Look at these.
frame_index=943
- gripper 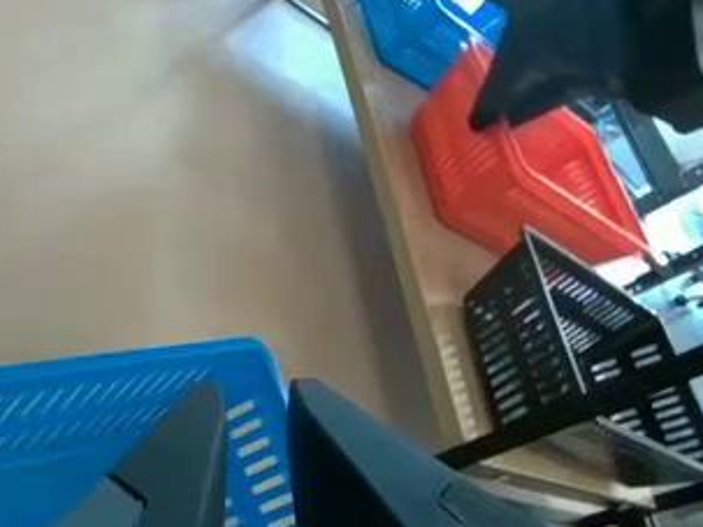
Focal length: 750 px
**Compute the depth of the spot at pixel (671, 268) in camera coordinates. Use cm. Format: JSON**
{"estimate_cm": 332.7}

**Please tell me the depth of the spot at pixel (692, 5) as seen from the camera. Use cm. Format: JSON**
{"estimate_cm": 35.0}

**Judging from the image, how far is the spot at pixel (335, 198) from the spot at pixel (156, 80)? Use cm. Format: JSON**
{"estimate_cm": 13.7}

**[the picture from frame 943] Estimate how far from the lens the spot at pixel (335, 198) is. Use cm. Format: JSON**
{"estimate_cm": 48.9}

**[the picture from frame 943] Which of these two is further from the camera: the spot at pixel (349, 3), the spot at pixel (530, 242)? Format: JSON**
{"estimate": "spot at pixel (349, 3)"}

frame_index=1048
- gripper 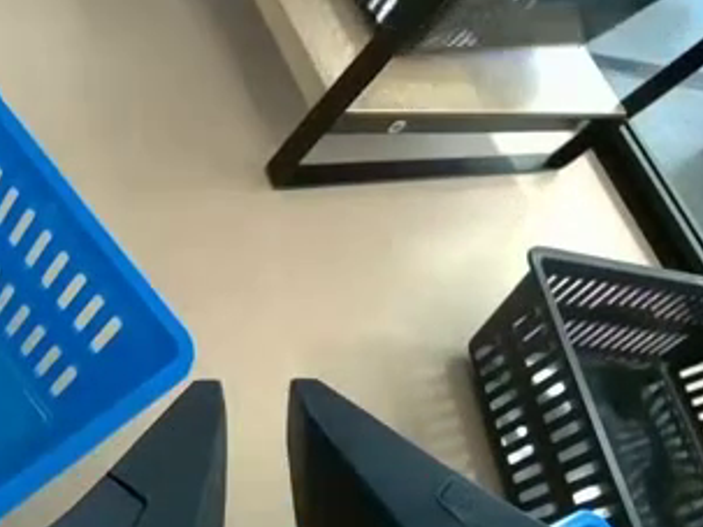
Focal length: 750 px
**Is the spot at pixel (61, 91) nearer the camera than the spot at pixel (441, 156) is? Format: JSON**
{"estimate": true}

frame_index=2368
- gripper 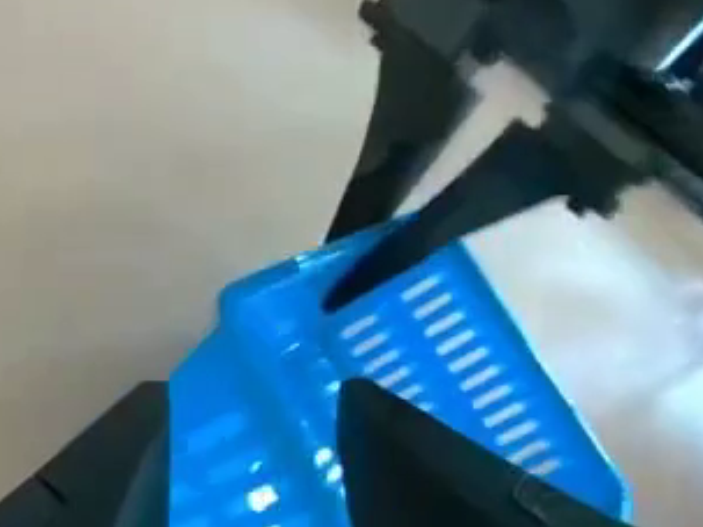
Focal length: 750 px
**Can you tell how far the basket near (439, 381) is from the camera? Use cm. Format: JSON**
{"estimate_cm": 19.7}

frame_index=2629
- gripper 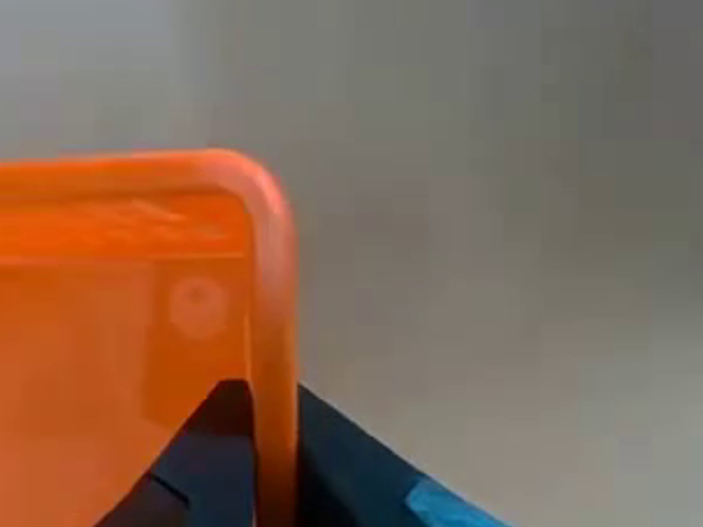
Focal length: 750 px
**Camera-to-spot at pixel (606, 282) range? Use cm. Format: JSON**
{"estimate_cm": 20.3}

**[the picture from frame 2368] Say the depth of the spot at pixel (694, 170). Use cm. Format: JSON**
{"estimate_cm": 17.7}

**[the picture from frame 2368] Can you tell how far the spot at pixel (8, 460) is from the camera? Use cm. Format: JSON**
{"estimate_cm": 19.0}

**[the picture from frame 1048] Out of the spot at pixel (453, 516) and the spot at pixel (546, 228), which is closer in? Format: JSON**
{"estimate": "spot at pixel (453, 516)"}

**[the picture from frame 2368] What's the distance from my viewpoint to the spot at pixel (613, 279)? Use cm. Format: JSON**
{"estimate_cm": 40.0}

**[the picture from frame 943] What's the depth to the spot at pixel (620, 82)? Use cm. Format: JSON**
{"estimate_cm": 37.7}

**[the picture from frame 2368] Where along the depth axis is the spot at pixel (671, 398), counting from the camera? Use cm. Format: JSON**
{"estimate_cm": 37.9}

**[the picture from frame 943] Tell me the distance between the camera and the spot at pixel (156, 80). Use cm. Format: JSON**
{"estimate_cm": 41.3}

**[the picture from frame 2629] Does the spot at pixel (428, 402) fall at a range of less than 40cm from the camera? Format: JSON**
{"estimate": true}

